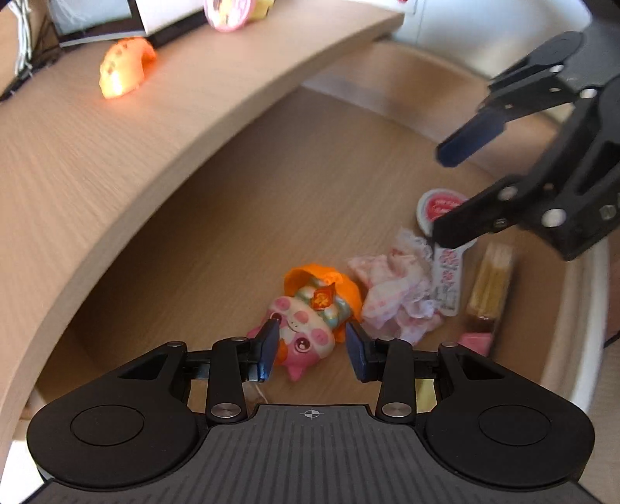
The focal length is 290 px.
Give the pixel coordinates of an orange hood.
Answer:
(350, 294)

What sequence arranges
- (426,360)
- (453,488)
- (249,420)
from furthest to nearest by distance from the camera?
(426,360), (249,420), (453,488)

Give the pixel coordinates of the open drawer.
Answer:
[252,201]

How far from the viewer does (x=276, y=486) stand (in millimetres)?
39

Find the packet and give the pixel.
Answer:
[440,206]

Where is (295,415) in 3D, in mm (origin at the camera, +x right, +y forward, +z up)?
(-4, 61, -37)

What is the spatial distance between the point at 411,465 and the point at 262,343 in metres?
0.071

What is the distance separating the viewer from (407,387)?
0.070 m

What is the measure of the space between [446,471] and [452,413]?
0.059 ft

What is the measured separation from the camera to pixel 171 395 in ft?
0.202

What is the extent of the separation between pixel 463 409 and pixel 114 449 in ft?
0.261

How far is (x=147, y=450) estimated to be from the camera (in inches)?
1.66

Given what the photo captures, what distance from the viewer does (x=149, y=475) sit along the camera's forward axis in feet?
0.118

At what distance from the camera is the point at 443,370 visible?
0.262 ft

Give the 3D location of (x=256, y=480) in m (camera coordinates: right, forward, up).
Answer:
(-0.010, 0.040, -0.040)

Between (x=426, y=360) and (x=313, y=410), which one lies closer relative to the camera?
(x=313, y=410)

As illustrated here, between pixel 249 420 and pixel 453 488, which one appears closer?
pixel 453 488

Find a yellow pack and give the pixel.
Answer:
[490,286]

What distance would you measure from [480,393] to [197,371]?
0.087 metres

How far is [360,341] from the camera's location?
0.358 feet

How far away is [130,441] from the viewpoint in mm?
43
